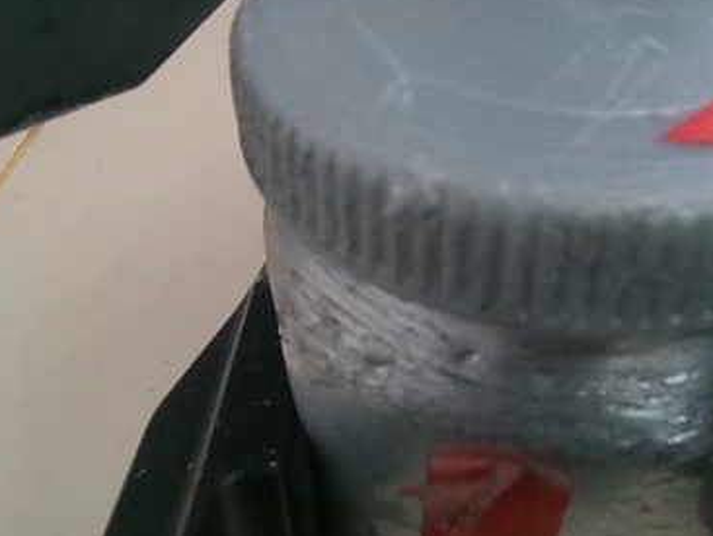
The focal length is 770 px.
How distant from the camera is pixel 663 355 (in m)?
0.050

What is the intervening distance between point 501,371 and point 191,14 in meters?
0.049

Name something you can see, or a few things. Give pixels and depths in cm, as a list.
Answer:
- jar (546, 517): 5.7 cm

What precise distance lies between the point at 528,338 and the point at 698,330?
0.011 m

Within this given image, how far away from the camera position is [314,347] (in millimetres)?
58

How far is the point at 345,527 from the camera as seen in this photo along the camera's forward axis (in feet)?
0.220

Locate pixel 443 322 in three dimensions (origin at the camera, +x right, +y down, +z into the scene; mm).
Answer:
(6, 4, 51)

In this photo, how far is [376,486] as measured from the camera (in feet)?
0.199

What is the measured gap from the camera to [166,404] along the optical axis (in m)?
0.068

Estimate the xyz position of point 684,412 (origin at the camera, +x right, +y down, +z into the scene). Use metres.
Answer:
(0.023, 0.010, 0.052)

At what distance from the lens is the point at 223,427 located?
0.211ft

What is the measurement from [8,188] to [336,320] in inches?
14.16

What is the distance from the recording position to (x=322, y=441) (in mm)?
63

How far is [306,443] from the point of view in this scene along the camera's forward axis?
0.065 meters
